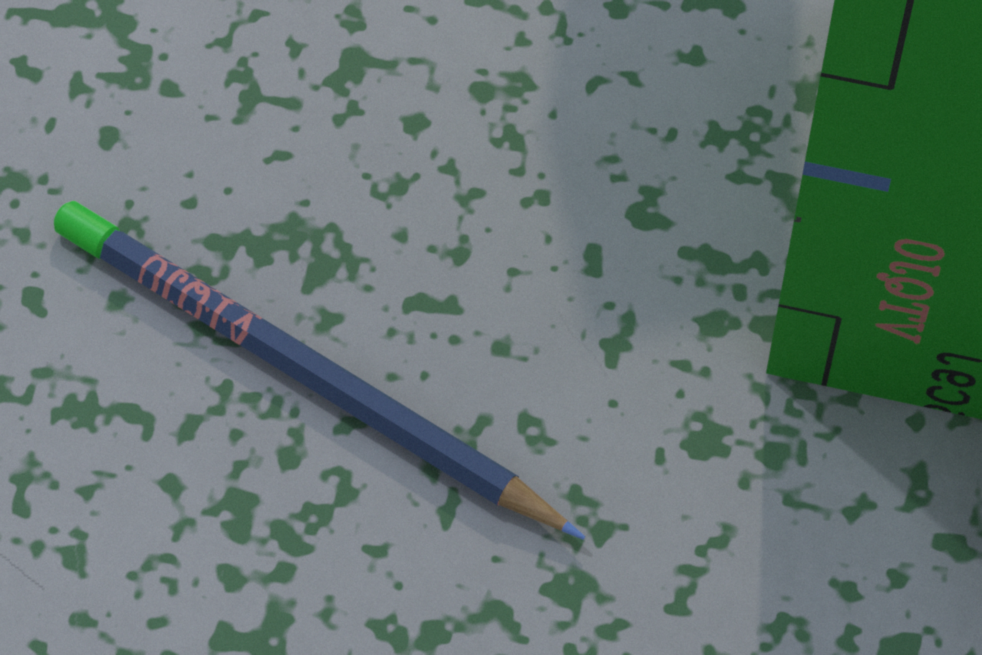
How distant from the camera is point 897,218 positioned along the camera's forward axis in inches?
18.66

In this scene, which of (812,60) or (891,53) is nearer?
(891,53)

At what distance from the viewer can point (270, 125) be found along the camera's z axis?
0.566 meters

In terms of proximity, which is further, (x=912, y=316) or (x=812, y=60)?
(x=812, y=60)

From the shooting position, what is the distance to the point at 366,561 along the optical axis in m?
0.513

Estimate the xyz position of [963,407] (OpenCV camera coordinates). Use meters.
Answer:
(0.097, 0.016, 0.526)

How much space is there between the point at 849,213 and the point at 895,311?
0.107 ft

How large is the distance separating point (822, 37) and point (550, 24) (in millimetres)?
61

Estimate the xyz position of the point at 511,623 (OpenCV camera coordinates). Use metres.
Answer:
(0.004, 0.058, 0.506)

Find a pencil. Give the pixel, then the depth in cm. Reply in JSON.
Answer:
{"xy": [305, 365], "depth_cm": 52.7}

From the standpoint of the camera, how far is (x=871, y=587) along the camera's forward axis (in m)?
0.510

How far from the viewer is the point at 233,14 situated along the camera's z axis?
582mm

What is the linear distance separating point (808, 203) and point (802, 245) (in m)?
0.015

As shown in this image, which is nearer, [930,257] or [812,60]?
[930,257]

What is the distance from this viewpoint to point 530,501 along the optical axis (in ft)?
1.681

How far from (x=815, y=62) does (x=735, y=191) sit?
40 millimetres

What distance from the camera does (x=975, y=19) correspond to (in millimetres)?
420

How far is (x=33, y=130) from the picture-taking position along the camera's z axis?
566mm
